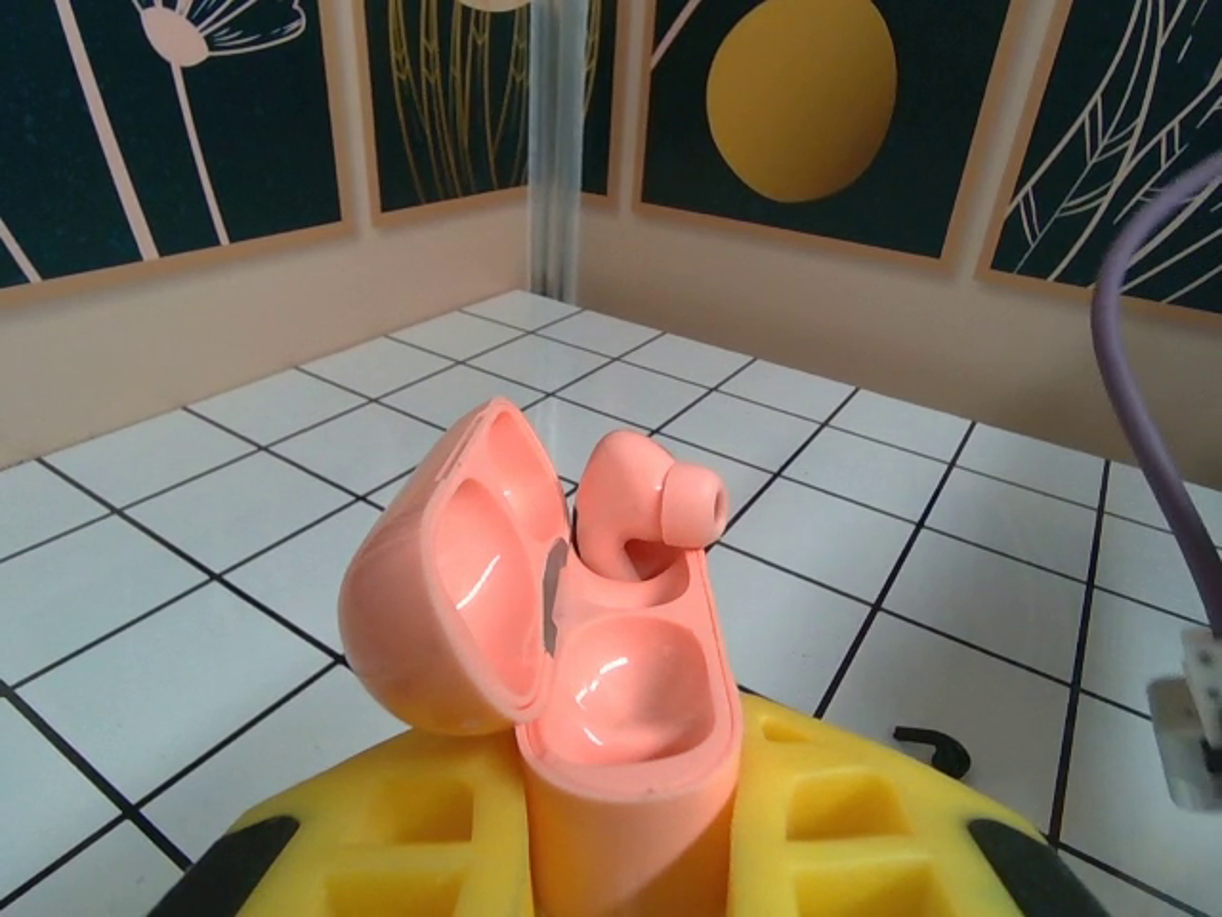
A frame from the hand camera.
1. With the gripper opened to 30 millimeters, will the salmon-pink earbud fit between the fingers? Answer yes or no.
yes
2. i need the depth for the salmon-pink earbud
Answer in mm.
100 millimeters
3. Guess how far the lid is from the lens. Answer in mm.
63 millimeters
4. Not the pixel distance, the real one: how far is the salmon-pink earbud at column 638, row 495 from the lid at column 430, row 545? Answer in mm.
42 millimeters
